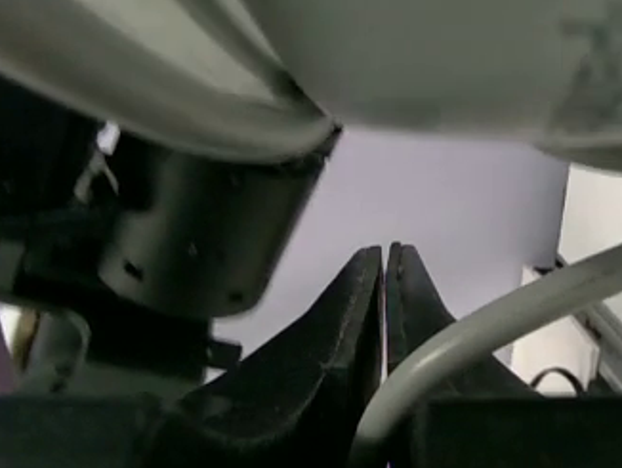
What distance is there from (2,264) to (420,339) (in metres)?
0.157

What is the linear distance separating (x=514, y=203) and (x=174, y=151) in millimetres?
548

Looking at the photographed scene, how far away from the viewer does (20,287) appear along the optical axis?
222 mm

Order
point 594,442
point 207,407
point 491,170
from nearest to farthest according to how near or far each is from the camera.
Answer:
point 594,442 → point 207,407 → point 491,170

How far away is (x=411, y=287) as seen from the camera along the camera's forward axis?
0.117m

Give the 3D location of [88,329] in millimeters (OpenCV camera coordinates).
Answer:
(-62, 26, 226)

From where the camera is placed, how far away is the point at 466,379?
0.269 ft

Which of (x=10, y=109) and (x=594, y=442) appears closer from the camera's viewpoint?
(x=594, y=442)

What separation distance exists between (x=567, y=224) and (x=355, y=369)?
0.574 meters

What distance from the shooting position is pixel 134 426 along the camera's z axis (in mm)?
35

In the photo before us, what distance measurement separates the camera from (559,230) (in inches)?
27.70

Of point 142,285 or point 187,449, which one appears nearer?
point 187,449

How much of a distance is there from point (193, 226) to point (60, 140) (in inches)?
1.53

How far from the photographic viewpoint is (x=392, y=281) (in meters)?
0.121

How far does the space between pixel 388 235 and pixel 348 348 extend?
2.035 feet

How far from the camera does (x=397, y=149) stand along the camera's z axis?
68.2cm

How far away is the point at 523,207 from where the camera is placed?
69.7 cm

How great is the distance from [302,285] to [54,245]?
1.706 ft

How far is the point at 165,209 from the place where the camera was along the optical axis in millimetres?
203

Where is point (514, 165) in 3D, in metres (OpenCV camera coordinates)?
(0.189, -0.064, 0.683)

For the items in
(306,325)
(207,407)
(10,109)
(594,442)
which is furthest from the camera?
(10,109)

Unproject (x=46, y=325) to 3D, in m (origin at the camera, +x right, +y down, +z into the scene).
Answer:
(-0.075, 0.026, 0.232)

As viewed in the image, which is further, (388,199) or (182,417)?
(388,199)
